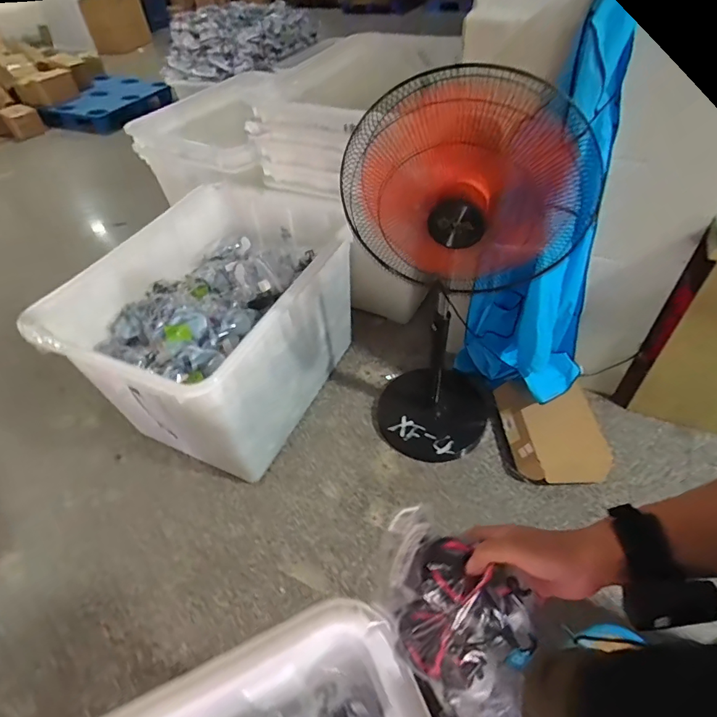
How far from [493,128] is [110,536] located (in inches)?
67.09

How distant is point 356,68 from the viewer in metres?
1.733

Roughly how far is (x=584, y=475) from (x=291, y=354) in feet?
3.822

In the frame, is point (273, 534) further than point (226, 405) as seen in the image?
Yes

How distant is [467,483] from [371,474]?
1.165 ft

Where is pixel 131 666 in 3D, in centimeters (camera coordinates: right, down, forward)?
(-65.4, 88.7, 128.1)

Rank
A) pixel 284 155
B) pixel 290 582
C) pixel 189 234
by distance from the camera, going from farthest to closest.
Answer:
1. pixel 189 234
2. pixel 284 155
3. pixel 290 582

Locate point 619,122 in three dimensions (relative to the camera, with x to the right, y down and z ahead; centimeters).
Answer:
(59.6, -53.9, 101.3)

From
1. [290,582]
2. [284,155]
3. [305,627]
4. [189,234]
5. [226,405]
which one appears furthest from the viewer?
[189,234]

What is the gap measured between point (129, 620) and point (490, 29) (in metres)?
1.883

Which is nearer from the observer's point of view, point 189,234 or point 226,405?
point 226,405

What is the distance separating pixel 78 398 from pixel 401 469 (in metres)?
1.430

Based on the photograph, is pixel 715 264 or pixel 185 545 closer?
pixel 715 264

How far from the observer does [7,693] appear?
127.1 centimetres

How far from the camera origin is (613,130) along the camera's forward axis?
1.044m

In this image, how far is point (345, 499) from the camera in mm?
1595

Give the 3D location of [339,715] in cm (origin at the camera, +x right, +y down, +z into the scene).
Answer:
(-3.2, 59.4, 73.9)

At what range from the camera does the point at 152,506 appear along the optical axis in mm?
1613

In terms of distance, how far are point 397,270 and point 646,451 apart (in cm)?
132.4

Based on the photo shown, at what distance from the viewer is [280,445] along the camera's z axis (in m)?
1.716

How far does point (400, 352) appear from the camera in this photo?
2064 mm

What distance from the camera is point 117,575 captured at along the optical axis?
1.443 meters

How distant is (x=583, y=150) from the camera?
0.810m
